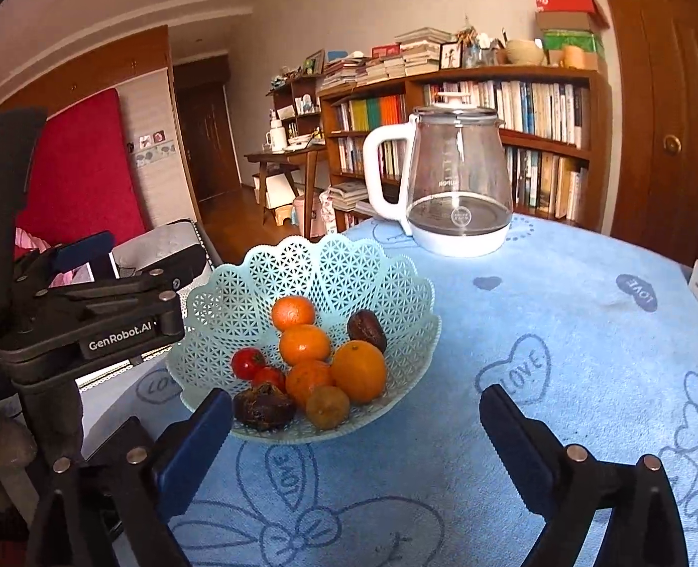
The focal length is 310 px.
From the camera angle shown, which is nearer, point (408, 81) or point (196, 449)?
point (196, 449)

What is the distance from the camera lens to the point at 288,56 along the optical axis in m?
2.351

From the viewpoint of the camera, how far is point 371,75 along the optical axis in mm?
1300

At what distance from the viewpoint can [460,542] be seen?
118mm

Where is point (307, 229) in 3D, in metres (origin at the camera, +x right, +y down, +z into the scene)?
(-0.286, -0.369, 2.080)

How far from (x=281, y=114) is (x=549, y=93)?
7.888ft

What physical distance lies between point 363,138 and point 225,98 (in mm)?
4438

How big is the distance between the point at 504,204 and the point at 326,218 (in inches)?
75.53

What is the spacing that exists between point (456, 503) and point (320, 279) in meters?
0.236

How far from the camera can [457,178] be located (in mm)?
338

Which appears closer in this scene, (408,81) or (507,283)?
(507,283)

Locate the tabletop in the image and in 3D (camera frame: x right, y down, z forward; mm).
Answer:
(585, 372), at (197, 71, 194)

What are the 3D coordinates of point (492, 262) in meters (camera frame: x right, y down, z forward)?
(0.176, -0.028, 0.350)

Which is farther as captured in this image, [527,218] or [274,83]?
[274,83]

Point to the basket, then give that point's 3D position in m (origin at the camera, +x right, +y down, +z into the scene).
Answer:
(309, 266), at (-0.040, -0.017, 0.315)

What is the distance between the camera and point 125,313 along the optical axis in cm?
9.3

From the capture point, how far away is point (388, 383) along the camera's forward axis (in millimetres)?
201

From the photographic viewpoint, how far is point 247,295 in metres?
0.297

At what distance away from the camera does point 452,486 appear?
15.0 centimetres
